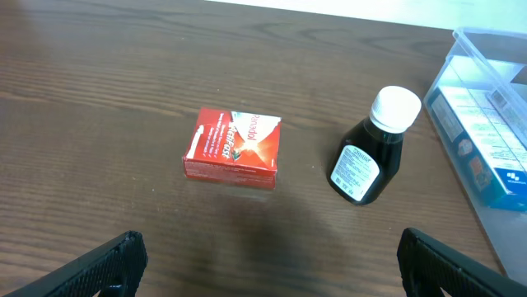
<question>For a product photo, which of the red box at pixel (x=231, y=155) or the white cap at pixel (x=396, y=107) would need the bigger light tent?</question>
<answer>the red box</answer>
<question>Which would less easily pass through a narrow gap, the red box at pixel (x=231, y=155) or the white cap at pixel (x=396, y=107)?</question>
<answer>the red box</answer>
